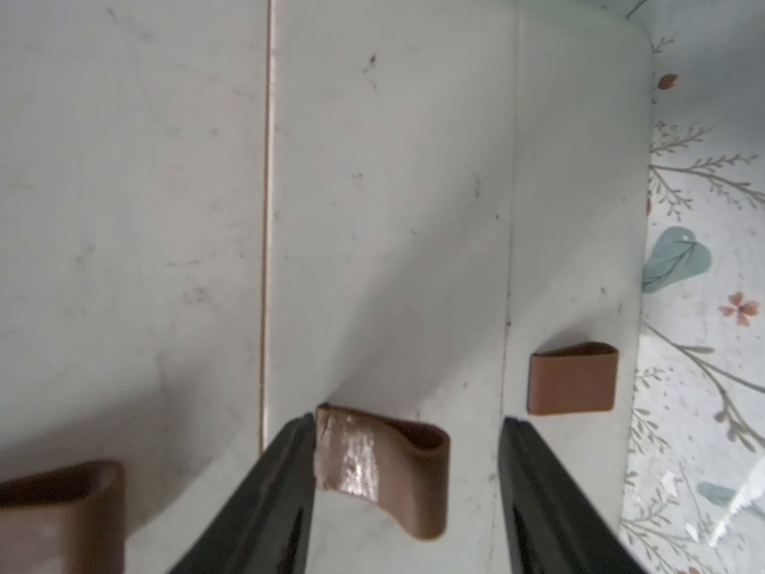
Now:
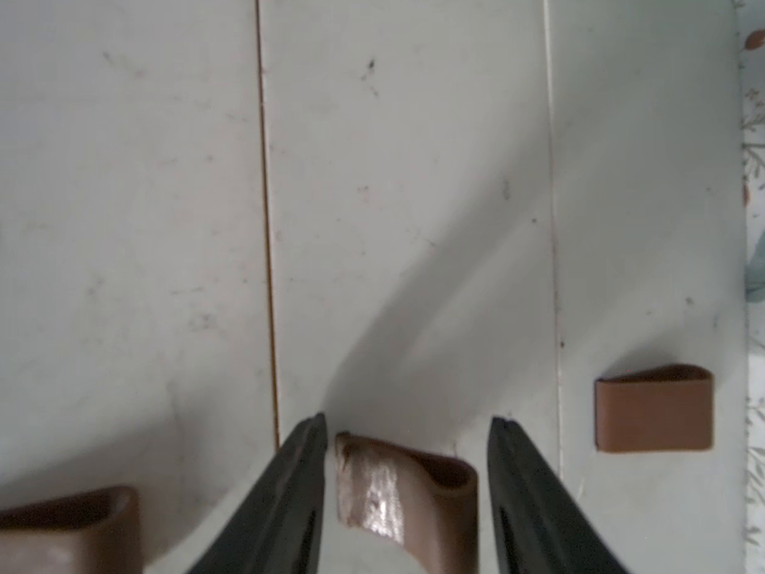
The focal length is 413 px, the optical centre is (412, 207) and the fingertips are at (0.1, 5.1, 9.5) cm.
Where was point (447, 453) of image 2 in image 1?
[416, 419]
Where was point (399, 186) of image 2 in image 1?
[389, 178]
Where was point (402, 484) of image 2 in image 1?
[379, 449]
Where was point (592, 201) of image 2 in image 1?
[541, 203]
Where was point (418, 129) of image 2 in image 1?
[409, 127]
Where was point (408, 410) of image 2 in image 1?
[382, 382]
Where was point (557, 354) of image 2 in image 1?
[504, 332]
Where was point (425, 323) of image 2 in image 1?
[402, 304]
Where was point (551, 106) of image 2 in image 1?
[518, 118]
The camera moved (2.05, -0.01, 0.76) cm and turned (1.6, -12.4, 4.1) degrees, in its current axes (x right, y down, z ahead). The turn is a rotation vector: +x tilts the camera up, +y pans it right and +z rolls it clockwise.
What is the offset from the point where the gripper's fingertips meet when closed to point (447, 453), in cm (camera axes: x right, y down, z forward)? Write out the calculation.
In image 1: (416, 419)
Lens distortion: small
With the camera's turn undone = (416, 419) rotated by (-1.6, 12.4, -4.1) degrees = (524, 436)
Shift in x = 524 - 447 = 77 px
Pixels from centre = 524 - 412 = 112 px
Depth = (focal length * move right - pixels from centre * move ahead) / shift = (413 * 2.05 - 112 * 0.76) / 77 = (846.65 - 85.12) / 77 = 761.53 / 77 = 9.9 cm
Right of the camera: about 0.9 cm
Down from the camera: about 5.5 cm
From the fingertips = (right, down, depth) - fingertips = (0.9, 5.5, 9.9) - (0.1, 5.1, 9.5) = (0.8, 0.4, 0.4) cm
Between the fingers? yes
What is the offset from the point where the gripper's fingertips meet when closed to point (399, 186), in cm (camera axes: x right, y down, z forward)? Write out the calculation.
In image 1: (389, 178)
Lens distortion: small
With the camera's turn undone = (389, 178) rotated by (-1.6, 12.4, -4.1) degrees = (477, 188)
Shift in x = 477 - 399 = 78 px
Pixels from centre = 477 - 412 = 65 px
Depth = (focal length * move right - pixels from centre * move ahead) / shift = (413 * 2.05 - 65 * 0.76) / 78 = (846.65 - 49.4) / 78 = 797.25 / 78 = 10.2 cm
Right of the camera = (x - centre x) * depth / focal length = (399 - 412) * 10.2 / 413 = -0.3 cm
Down from the camera = (y - centre y) * depth / focal length = (186 - 207) * 10.2 / 413 = -0.5 cm
From the fingertips = (right, down, depth) - fingertips = (-0.3, -0.5, 10.2) - (0.1, 5.1, 9.5) = (-0.4, -5.6, 0.7) cm
Between the fingers? no
